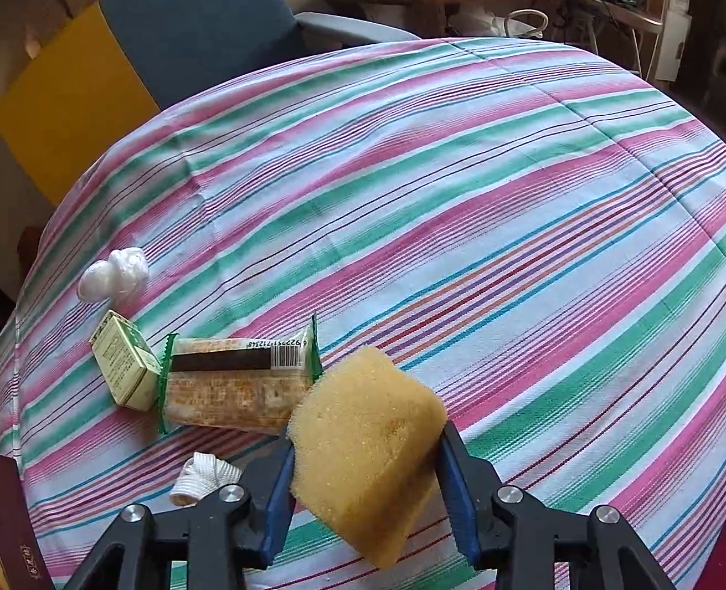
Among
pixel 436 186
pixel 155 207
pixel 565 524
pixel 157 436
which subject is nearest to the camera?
pixel 565 524

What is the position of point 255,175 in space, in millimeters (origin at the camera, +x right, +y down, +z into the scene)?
(-89, -102, 264)

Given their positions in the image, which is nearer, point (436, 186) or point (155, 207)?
point (436, 186)

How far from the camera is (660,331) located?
0.437 feet

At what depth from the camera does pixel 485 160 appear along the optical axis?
0.219 metres

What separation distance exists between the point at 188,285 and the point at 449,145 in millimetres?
217

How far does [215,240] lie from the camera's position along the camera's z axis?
0.238 m

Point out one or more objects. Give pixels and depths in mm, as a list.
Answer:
- yellow sponge (366, 451): 93 mm

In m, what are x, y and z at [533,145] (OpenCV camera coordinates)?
(0.127, -0.118, 0.219)

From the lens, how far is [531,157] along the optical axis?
0.213m

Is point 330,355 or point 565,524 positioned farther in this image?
point 330,355

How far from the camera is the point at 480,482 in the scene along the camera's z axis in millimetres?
78

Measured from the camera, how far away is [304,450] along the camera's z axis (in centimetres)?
9.8

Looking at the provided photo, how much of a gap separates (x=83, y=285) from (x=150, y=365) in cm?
11.5

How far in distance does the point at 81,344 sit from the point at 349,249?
0.259 meters

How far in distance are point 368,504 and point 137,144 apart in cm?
38.2

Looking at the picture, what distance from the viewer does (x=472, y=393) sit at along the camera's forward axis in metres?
0.147

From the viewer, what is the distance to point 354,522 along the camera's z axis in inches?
3.19
